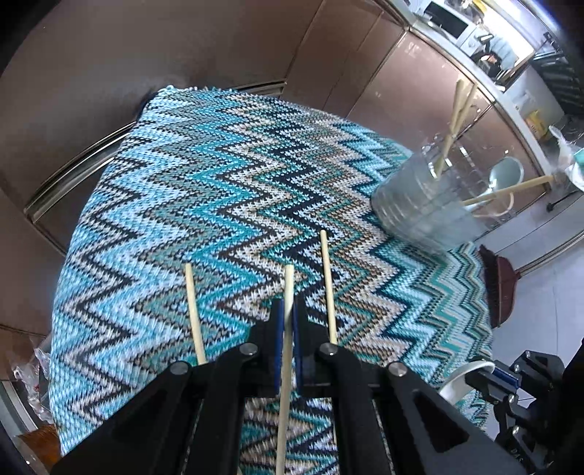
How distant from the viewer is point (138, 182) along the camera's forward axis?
0.168m

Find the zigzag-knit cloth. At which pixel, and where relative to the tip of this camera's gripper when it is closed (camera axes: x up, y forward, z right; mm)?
(204,190), offset (85, 58, -76)

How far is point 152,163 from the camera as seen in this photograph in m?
0.181

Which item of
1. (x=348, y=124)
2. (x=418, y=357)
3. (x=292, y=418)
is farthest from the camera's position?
(x=348, y=124)

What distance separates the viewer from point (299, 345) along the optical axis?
8.3 cm

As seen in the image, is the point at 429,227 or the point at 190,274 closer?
the point at 190,274

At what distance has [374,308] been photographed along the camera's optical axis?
19.8 centimetres

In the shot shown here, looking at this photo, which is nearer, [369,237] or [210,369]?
[210,369]

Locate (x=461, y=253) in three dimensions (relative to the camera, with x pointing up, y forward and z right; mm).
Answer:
(-13, 297, 294)

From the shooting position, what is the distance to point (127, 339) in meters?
0.120

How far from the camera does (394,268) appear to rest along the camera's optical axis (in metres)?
0.227

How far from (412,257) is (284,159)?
19.2 cm

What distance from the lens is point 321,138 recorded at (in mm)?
273

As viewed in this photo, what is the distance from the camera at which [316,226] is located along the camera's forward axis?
212 mm

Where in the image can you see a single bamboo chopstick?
(287, 351)

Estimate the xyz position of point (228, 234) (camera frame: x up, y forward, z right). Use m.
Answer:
(0.010, 0.180, -0.049)

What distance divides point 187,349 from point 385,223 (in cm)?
23.2

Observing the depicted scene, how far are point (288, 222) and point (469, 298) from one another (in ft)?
1.023

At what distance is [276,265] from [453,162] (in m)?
0.190
